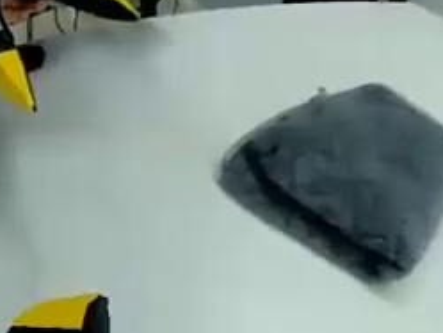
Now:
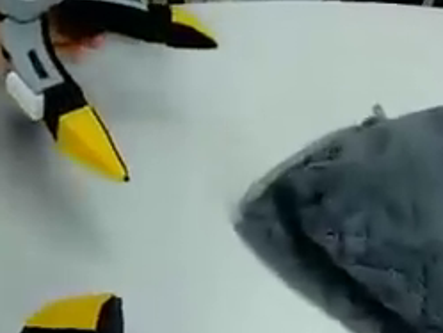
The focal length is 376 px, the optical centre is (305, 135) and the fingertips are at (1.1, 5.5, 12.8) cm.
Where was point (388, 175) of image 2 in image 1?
[324, 130]
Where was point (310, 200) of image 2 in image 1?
[268, 152]
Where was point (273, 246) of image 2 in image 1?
[243, 188]
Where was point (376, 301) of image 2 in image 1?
[321, 220]
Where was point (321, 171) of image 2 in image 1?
[274, 131]
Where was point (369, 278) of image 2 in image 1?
[314, 203]
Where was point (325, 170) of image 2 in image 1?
[277, 130]
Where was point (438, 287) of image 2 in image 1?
[365, 205]
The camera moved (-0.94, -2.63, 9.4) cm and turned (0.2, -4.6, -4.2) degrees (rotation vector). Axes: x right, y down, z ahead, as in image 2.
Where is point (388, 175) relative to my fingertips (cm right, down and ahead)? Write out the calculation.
Same point in image 1: (324, 130)
Lens distortion: small
Without the rotation = (324, 130) rotated by (-0.2, 4.6, 4.2) degrees = (355, 134)
Parallax in y = 134 − 175 = -41 px
Pixels from centre = 134 − 135 = -1 px
Depth = (focal length × move down − pixels from centre × move ahead) / parallax = (376 × (-2.63) − (-1) × 9.4) / (-41) = (-988.88 − (-9.4)) / (-41) = -979.48 / (-41) = 23.9 cm
Right of the camera = (x − centre x) × depth / focal length = (388 − 305) × 23.9 / 376 = 5.3 cm
Down from the camera = (y − centre y) × depth / focal length = (175 − 135) × 23.9 / 376 = 2.5 cm
Offset = (right, down, depth) − fingertips = (5.3, 2.5, 23.9) − (1.1, 5.5, 12.8) = (4.2, -3.0, 11.1) cm
Between the fingers? no
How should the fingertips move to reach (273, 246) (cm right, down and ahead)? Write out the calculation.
Same point in image 1: (243, 188)
Lens distortion: small
Without the rotation = (243, 188) rotated by (-0.2, 4.6, 4.2) degrees = (270, 185)
Parallax in y = 185 − 246 = -61 px
Pixels from centre = 185 − 135 = 50 px
Depth = (focal length × move down − pixels from centre × move ahead) / parallax = (376 × (-2.63) − 50 × 9.4) / (-61) = (-988.88 − 470) / (-61) = -1458.88 / (-61) = 23.9 cm
Right of the camera ≈ -2.1 cm
Down from the camera ≈ 7.3 cm
Offset = (right, down, depth) − fingertips = (-2.1, 7.3, 23.9) − (1.1, 5.5, 12.8) = (-3.2, 1.8, 11.1) cm
Between the fingers? no
